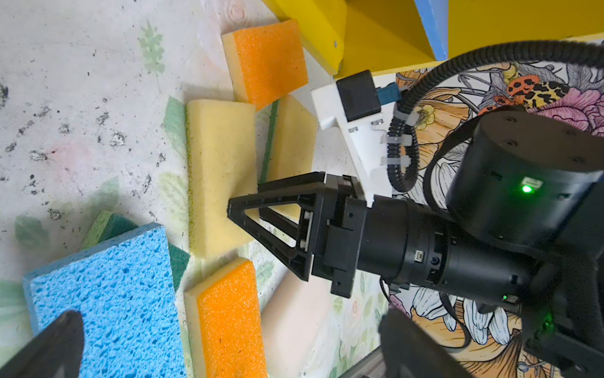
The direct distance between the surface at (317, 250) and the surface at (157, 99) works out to 15.5 cm.
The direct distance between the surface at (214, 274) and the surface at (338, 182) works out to 12.8 cm.
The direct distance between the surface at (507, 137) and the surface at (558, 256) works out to 7.1 cm.
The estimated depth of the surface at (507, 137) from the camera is 19.9 cm.
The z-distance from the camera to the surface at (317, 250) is 24.1 cm.
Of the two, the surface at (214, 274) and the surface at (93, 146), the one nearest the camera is the surface at (93, 146).
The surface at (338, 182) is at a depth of 26.5 cm.
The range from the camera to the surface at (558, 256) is 22.0 cm.
